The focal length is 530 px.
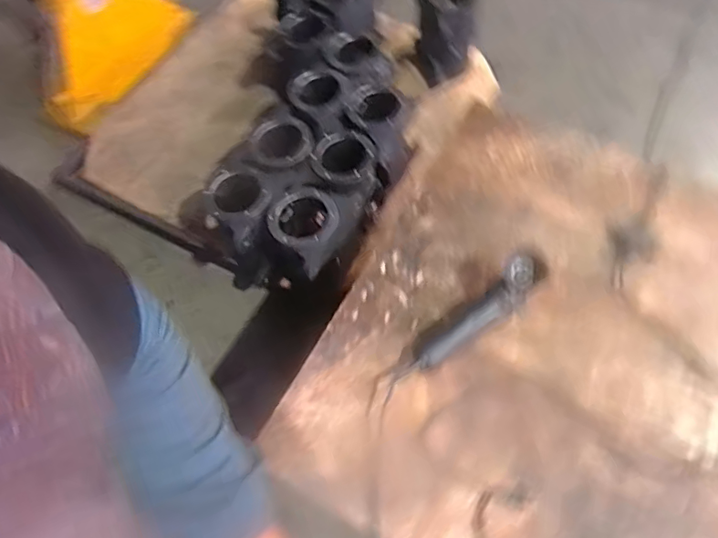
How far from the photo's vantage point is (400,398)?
960mm

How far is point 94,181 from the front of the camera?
175.5 centimetres

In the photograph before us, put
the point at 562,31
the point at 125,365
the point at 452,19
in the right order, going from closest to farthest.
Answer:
the point at 125,365
the point at 452,19
the point at 562,31

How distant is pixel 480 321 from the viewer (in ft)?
3.10

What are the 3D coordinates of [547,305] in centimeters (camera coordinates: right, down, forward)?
(37.4, 7.3, 101.3)

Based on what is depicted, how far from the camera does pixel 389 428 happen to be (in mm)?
943

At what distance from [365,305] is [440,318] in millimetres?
151

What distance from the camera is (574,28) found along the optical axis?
2021 mm

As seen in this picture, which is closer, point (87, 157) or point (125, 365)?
point (125, 365)

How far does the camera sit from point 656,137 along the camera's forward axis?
187.3 centimetres

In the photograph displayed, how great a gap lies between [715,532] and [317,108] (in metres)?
1.27

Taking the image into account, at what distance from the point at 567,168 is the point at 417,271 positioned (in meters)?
0.42

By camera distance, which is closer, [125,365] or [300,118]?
[125,365]

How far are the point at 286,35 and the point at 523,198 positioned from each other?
92.8 cm

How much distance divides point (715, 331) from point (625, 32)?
1624 millimetres

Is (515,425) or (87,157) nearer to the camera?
(515,425)

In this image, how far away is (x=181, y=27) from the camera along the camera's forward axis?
201.3cm

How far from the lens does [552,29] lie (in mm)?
2013

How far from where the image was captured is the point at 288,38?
5.196 ft

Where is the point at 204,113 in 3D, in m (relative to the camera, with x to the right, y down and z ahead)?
(-0.512, -0.521, 1.808)

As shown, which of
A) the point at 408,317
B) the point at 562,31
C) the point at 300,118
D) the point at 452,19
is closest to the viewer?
the point at 408,317

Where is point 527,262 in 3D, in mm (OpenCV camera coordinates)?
(307, -12, 933)
